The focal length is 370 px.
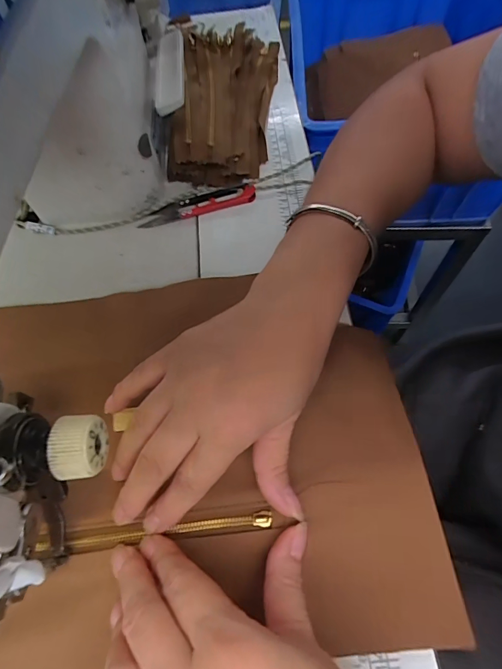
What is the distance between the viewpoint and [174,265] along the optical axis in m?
0.31

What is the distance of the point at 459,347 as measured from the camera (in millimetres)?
410

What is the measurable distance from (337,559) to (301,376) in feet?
0.34

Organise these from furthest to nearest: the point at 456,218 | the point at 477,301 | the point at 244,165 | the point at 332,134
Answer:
the point at 477,301
the point at 456,218
the point at 332,134
the point at 244,165

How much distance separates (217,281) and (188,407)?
0.420ft

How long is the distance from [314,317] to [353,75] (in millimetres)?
722

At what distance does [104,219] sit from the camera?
0.33m

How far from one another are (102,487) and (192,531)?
0.06m

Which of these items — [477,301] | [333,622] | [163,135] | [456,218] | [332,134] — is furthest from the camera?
[477,301]

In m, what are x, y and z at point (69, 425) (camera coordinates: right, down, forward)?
(-0.059, 0.030, 0.122)

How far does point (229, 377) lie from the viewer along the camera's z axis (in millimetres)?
194

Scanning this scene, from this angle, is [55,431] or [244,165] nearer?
[55,431]

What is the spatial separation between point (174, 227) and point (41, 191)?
0.11m

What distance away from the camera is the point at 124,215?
32.9 centimetres

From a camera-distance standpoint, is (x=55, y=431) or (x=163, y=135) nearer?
(x=55, y=431)

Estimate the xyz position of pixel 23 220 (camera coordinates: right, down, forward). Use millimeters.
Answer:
(-204, -102, 335)

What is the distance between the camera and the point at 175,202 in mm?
338

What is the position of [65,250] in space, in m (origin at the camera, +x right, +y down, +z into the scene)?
(-0.163, -0.074, 0.327)

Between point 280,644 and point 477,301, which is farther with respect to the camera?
point 477,301

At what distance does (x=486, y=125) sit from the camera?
0.24m

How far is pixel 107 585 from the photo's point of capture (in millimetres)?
211

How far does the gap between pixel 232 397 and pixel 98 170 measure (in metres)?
0.22

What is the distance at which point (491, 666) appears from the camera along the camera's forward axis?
248mm
